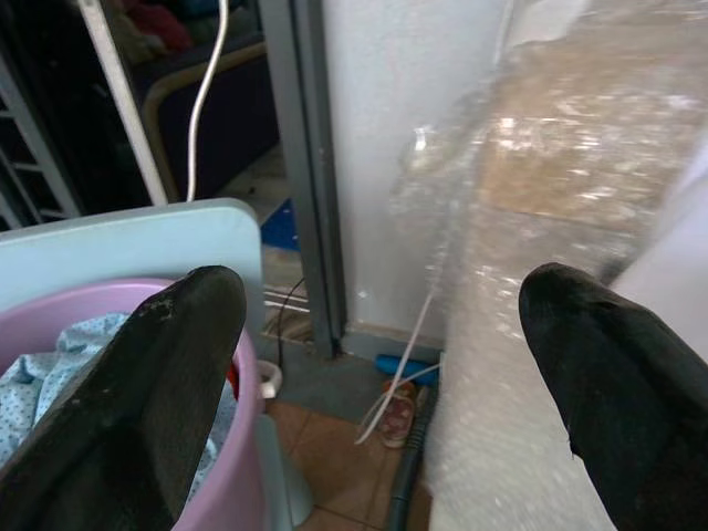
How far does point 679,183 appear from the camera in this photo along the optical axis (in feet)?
0.550

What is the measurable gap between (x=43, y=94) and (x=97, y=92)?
105 mm

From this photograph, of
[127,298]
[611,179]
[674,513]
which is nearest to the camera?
[674,513]

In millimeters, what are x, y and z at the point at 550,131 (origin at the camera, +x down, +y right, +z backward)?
(-54, 81, -183)

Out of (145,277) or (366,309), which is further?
(366,309)

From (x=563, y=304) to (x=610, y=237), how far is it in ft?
0.389

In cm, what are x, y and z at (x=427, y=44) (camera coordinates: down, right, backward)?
(-32.0, 10.8, -65.5)

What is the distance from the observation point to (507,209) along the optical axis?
0.201m

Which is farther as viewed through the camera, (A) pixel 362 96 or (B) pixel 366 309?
(B) pixel 366 309

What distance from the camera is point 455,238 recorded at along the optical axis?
8.98 inches

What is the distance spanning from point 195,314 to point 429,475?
0.322 metres

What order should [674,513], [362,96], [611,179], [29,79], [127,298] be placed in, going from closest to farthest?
1. [674,513]
2. [611,179]
3. [127,298]
4. [362,96]
5. [29,79]

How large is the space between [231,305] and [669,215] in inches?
6.64

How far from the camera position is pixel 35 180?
1.079 meters

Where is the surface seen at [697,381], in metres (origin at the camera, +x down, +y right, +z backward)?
(0.016, 0.047, -0.061)

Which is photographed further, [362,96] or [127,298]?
[362,96]

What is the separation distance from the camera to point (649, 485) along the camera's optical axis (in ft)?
0.209

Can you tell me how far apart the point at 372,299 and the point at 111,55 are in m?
0.745

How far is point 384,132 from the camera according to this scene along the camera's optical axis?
757 millimetres

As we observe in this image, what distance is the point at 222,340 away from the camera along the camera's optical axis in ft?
0.301

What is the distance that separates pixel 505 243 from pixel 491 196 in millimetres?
23

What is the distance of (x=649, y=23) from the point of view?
0.183 m

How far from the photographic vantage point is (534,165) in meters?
0.188
